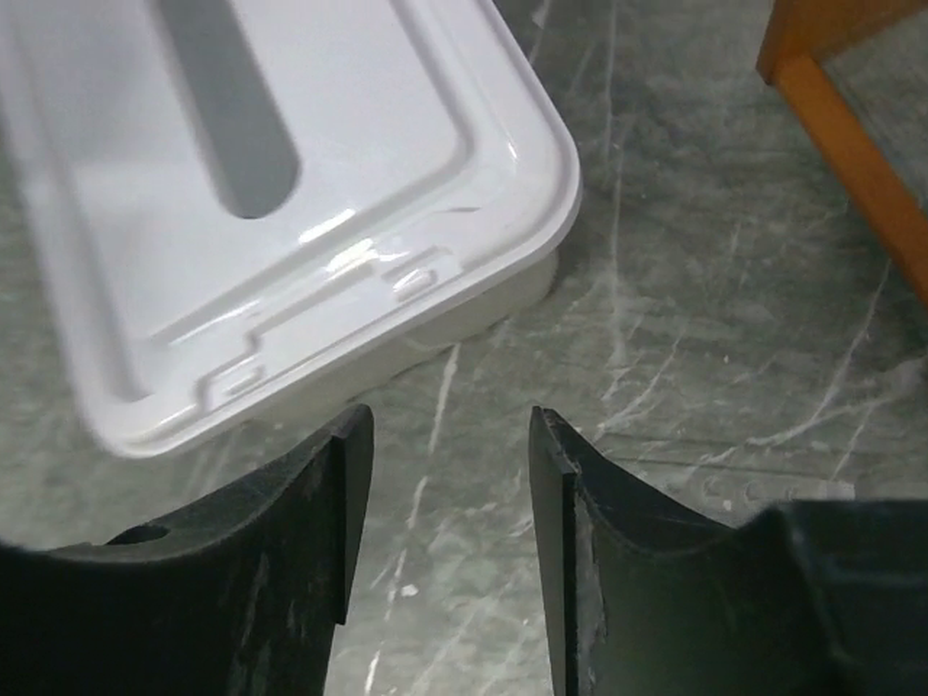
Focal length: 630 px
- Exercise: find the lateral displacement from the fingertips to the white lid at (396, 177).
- Left by 0.9 in
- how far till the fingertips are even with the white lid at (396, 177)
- ~4.2 in
